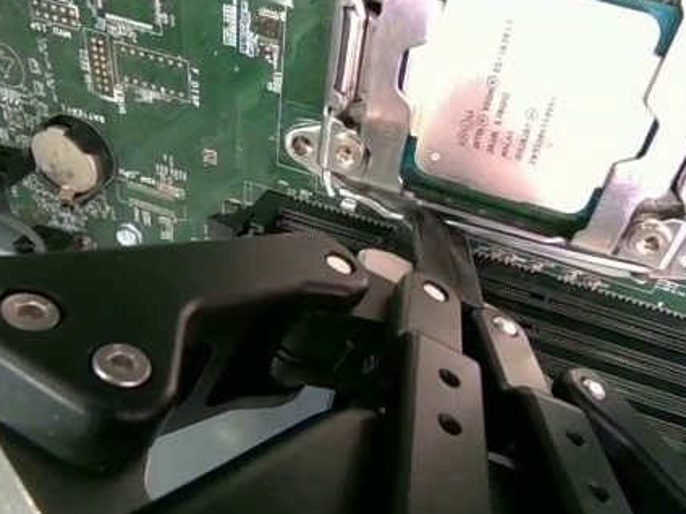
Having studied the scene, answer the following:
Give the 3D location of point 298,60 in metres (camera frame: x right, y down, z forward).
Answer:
(-0.010, -0.044, 0.147)

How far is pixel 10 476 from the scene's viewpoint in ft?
0.23

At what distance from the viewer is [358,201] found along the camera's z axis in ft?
0.53

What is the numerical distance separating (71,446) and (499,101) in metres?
0.10

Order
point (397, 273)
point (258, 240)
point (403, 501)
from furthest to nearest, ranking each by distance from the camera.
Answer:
point (397, 273), point (258, 240), point (403, 501)

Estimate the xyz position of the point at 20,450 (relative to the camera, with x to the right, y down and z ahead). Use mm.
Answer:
(-35, 21, 71)

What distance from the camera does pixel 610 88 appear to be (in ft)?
0.39

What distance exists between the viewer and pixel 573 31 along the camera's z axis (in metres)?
0.12

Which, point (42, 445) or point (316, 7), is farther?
point (316, 7)

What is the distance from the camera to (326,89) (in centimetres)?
14.3

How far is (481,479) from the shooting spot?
0.08 metres

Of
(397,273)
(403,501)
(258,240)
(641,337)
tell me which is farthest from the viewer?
(641,337)

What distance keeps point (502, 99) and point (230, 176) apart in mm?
77

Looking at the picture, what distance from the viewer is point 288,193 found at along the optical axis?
6.67 inches

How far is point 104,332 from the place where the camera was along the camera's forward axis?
7.8cm

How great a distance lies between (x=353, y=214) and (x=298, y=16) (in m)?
0.05

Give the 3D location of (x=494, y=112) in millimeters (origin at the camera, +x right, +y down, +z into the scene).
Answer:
(31, -29, 129)

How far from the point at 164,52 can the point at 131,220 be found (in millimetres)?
57

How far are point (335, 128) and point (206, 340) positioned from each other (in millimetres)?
69

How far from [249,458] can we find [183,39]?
11.1 centimetres

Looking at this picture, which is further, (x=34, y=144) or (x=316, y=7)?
(x=34, y=144)

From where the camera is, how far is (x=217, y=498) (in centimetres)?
6.8

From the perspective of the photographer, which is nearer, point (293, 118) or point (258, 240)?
point (258, 240)
